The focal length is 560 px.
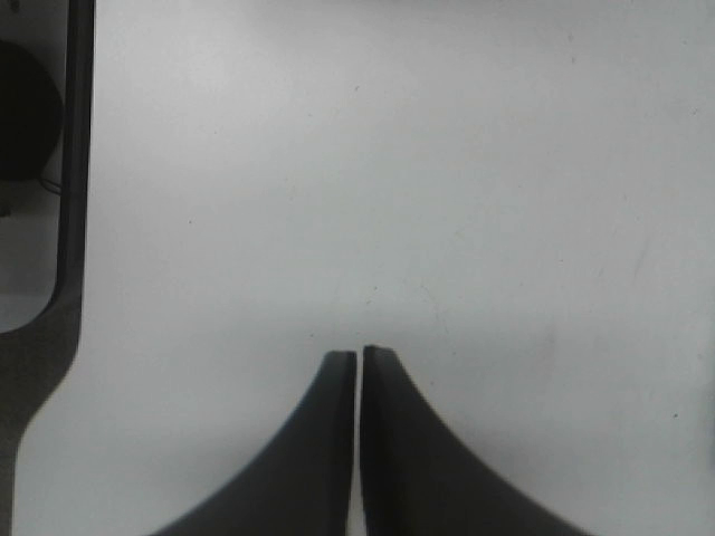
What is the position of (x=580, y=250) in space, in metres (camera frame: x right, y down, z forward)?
(0.110, 0.002, 0.278)

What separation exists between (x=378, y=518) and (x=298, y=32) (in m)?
0.217

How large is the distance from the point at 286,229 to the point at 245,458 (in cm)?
11.1

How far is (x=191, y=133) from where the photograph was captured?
0.252m

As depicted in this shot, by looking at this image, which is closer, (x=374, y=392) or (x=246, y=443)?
(x=374, y=392)

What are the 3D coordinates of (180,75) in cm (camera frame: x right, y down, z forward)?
(-7.8, -7.6, 24.9)

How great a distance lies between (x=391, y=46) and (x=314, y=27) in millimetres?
36

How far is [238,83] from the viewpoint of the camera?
252mm

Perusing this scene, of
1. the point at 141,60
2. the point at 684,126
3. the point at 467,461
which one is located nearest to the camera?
the point at 467,461

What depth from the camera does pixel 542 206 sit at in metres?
0.273

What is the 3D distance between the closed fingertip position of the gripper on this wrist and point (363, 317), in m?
0.147

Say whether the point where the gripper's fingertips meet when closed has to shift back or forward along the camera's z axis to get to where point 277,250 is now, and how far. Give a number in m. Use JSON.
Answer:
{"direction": "forward", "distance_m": 0.140}

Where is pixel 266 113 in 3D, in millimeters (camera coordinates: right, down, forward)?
(-41, -61, 255)

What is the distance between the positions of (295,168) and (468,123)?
0.085 metres

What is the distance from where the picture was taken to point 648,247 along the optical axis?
282 mm

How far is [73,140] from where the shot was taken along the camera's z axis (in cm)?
25.3

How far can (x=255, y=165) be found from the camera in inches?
10.07

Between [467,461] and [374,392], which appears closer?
[467,461]

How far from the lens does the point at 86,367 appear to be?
255 millimetres

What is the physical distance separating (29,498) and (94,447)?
0.123ft

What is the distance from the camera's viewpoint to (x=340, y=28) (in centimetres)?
25.5

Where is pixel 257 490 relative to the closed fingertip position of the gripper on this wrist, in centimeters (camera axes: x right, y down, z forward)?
(-1.2, -0.2, -5.2)

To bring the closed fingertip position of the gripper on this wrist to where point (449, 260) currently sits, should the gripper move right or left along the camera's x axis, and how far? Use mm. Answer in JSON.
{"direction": "right", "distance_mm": 45}

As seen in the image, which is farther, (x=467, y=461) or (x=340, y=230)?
(x=340, y=230)

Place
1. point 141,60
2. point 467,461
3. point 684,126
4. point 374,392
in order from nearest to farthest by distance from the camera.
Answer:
point 467,461
point 374,392
point 141,60
point 684,126

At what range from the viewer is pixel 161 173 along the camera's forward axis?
0.252 meters

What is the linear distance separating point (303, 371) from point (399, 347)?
0.048 m
